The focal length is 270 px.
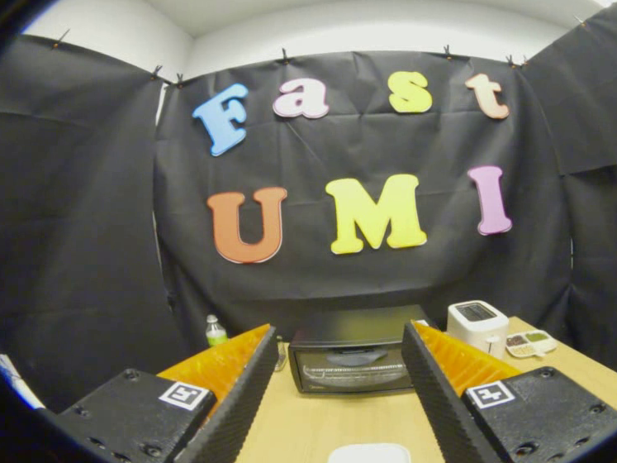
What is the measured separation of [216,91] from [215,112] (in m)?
0.162

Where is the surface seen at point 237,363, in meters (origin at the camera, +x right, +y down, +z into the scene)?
(-0.034, 0.067, 0.105)

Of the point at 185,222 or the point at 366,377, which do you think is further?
the point at 185,222

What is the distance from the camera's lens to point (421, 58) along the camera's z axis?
998 mm

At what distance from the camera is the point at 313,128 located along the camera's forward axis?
101.3 cm

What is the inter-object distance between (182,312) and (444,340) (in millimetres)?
1145

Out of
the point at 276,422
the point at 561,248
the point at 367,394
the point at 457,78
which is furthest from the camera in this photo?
the point at 457,78

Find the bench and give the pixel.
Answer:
(302, 433)

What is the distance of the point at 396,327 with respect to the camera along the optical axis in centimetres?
55.5

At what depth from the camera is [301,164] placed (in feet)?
3.293

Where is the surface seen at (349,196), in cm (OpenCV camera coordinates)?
(14.9, -14.7, 96.9)

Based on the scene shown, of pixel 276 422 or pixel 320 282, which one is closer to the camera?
pixel 276 422

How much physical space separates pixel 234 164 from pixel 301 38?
1.057m

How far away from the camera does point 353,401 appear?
20.10 inches

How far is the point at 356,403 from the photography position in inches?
19.82

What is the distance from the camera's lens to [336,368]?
1.666 ft

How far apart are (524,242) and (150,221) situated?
154.2 centimetres

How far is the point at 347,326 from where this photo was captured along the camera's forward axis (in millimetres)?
601
